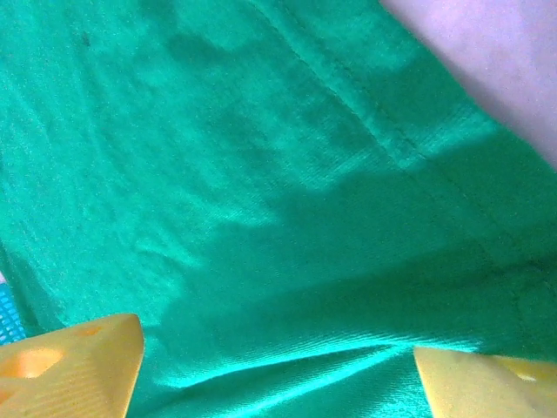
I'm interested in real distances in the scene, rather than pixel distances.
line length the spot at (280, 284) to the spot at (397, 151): 6.4 cm
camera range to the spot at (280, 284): 12.1 cm
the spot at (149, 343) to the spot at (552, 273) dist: 22.2 cm
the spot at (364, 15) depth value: 7.2 cm
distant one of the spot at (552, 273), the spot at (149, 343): The spot at (149, 343)
